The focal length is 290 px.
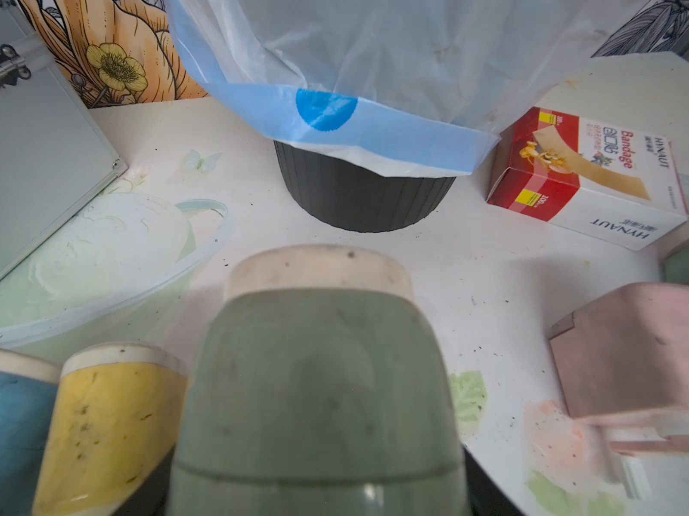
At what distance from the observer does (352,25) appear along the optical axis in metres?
0.124

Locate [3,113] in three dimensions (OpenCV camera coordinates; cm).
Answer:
(-26.1, -10.3, 19.6)

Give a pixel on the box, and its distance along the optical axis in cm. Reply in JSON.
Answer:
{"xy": [588, 179], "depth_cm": 26.9}

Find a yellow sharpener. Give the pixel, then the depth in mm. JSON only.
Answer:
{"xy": [108, 425], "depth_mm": 117}

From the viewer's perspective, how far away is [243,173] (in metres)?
0.315

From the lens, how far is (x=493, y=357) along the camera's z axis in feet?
0.753

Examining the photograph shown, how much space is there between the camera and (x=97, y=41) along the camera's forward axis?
1.042ft

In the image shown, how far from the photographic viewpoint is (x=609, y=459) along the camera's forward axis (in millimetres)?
202

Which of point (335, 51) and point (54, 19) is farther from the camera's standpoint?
point (54, 19)

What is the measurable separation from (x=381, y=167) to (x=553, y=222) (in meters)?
0.208

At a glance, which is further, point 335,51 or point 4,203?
point 4,203

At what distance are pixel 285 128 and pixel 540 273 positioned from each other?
9.68 inches

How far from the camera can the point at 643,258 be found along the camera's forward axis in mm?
283

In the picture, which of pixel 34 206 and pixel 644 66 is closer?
pixel 34 206

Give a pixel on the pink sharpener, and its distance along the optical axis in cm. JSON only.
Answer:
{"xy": [650, 358], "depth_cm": 16.2}

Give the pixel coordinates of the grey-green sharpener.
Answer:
(318, 379)

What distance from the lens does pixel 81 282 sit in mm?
237

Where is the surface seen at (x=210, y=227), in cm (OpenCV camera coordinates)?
(-13.3, -2.9, 27.5)

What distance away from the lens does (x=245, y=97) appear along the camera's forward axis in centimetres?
15.7

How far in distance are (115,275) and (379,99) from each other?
25.8 cm

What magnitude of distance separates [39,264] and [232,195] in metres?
0.183

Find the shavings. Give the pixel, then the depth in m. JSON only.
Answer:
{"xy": [472, 300], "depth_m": 0.252}
